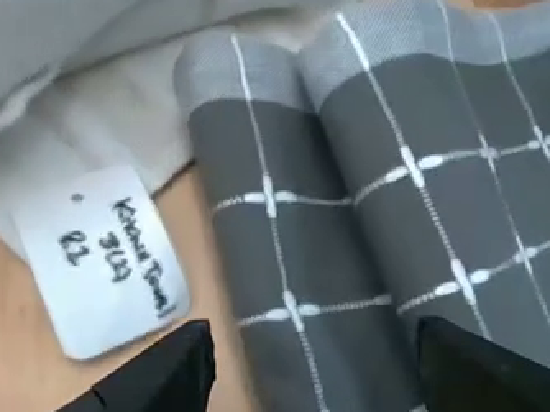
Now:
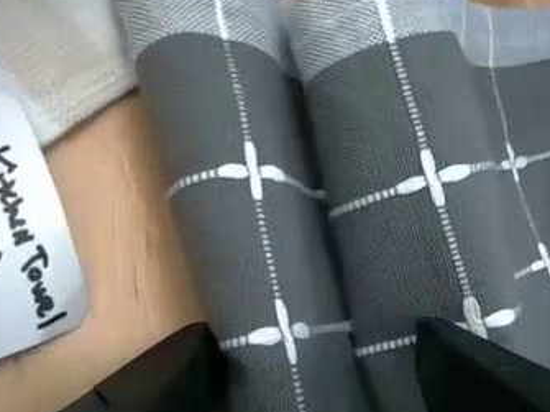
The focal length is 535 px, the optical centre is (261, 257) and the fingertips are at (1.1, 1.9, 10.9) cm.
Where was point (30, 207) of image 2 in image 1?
[146, 236]
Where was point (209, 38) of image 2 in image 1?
[235, 99]
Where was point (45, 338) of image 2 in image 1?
[164, 324]
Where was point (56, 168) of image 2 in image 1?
[162, 206]
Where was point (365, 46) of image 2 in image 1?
[348, 78]
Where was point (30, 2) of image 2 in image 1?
[136, 98]
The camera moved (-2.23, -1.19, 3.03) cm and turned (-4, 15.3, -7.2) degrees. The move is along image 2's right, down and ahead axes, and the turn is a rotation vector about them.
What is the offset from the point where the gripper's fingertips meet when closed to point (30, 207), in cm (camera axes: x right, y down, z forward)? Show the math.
Match in image 1: (146, 236)
Lens distortion: small
Without the rotation = (146, 236) rotated by (4, -15.3, 7.2) degrees = (-11, 169)
Shift in x = -11 − 30 = -41 px
Pixels from centre = -11 − 261 = -272 px
Depth = (focal length × move right − pixels from centre × move ahead) ÷ shift = (535 × (-2.23) − (-272) × 3.03) ÷ (-41) = (-1193.05 − (-824.16)) ÷ (-41) = -368.89 ÷ (-41) = 9.0 cm
Right of the camera = (x − centre x) × depth ÷ focal length = (30 − 261) × 9.0 ÷ 535 = -3.9 cm
Down from the camera = (y − centre y) × depth ÷ focal length = (207 − 257) × 9.0 ÷ 535 = -0.8 cm
Offset = (right, down, depth) − fingertips = (-3.9, -0.8, 9.0) − (1.1, 1.9, 10.9) = (-5.0, -2.7, -1.9) cm
Between the fingers? no
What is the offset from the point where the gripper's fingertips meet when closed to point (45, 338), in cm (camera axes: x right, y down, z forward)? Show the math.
Match in image 1: (164, 324)
Lens distortion: small
Without the rotation = (164, 324) rotated by (4, -15.3, 7.2) degrees = (0, 267)
Shift in y = 267 − 338 = -71 px
Pixels from centre = 267 − 257 = 10 px
Depth = (focal length × move down − pixels from centre × move ahead) ÷ shift = (535 × (-1.19) − 10 × 3.03) ÷ (-71) = (-636.65 − 30.3) ÷ (-71) = -666.95 ÷ (-71) = 9.4 cm
Right of the camera = (x − centre x) × depth ÷ focal length = (45 − 261) × 9.4 ÷ 535 = -3.8 cm
Down from the camera = (y − centre y) × depth ÷ focal length = (338 − 257) × 9.4 ÷ 535 = 1.4 cm
Offset = (right, down, depth) − fingertips = (-3.8, 1.4, 9.4) − (1.1, 1.9, 10.9) = (-4.9, -0.5, -1.5) cm
Between the fingers? maybe
